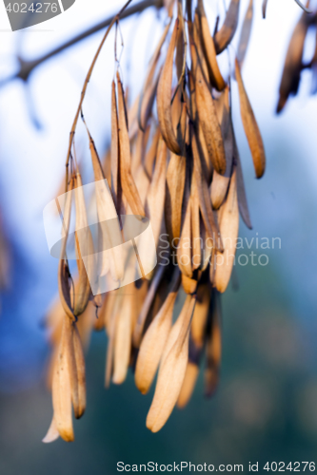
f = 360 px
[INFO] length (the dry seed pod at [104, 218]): 3.8 cm
